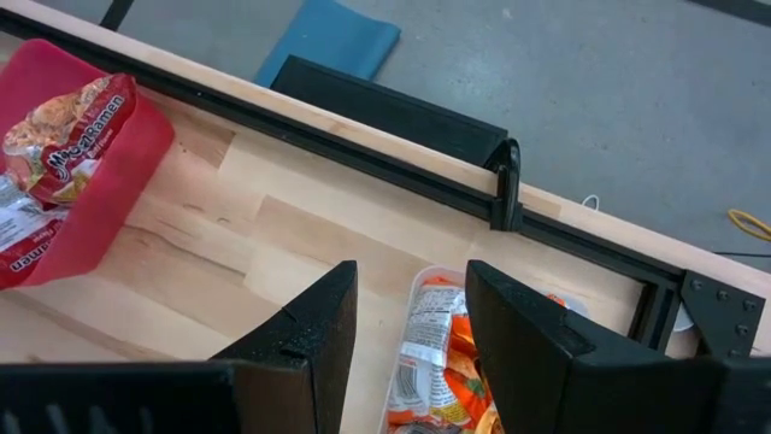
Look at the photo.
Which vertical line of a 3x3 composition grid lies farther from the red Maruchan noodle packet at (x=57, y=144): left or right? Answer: Right
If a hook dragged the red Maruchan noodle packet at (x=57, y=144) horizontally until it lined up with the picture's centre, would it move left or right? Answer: Right
